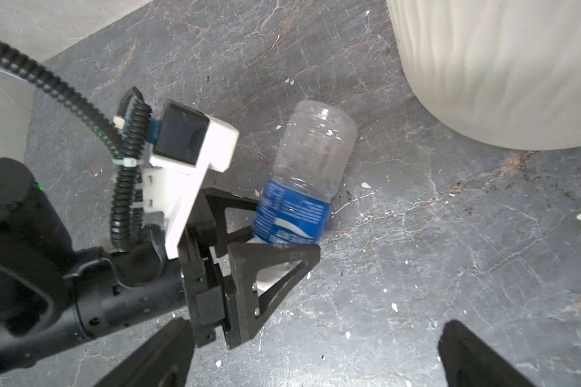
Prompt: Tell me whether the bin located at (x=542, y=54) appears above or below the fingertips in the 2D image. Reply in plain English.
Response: The bin located at (x=542, y=54) appears above the fingertips in the 2D image.

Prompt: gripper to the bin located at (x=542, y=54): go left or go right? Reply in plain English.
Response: The side of the gripper that the bin located at (x=542, y=54) is on is the right.

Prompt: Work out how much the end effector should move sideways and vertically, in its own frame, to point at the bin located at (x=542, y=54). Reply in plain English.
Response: In the end effector's frame, pointing the fingers straight at the bin located at (x=542, y=54) calls for a shift of 3.4 inches right and 3.3 inches up.

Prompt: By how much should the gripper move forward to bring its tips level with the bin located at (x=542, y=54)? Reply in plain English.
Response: For the fingertips to be even with the bin located at (x=542, y=54), the arm must advance 1.8 inches.

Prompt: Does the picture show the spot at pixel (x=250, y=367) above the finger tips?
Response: No.

